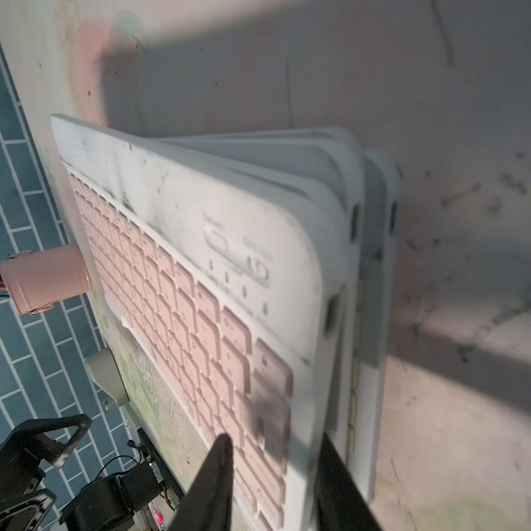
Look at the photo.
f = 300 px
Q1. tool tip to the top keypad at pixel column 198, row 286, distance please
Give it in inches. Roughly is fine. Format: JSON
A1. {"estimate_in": 2}

